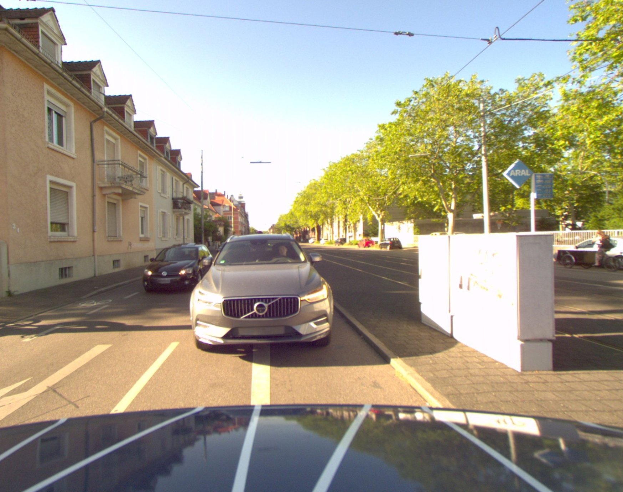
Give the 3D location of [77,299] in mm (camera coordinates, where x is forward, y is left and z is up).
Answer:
(8669, 7032, -1619)

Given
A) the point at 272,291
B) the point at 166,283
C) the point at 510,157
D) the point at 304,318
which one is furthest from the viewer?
the point at 510,157

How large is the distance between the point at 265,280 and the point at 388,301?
171 inches

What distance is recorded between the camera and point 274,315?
12.5 ft

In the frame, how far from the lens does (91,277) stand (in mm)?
12281

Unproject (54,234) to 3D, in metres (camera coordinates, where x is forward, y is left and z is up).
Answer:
(10.46, 9.48, 0.41)

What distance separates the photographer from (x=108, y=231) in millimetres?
14291

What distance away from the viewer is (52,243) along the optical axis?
9799 millimetres

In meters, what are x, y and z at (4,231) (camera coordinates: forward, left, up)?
(7.83, 8.70, 0.41)

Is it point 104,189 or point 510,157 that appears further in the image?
point 510,157

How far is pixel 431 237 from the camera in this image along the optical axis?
40.3 metres

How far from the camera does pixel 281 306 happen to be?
3802mm

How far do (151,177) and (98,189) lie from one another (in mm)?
7340

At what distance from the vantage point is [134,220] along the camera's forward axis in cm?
1705

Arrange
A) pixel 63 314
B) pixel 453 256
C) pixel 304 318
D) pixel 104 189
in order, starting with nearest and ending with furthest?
pixel 304 318, pixel 453 256, pixel 63 314, pixel 104 189

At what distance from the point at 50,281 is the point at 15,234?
2.13 meters

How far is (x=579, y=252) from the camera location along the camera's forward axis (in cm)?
1639

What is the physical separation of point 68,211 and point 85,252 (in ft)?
5.94

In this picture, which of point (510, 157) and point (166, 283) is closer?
point (166, 283)

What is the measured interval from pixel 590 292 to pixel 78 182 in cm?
1670

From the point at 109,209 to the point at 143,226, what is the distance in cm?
475

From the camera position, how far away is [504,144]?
2832cm
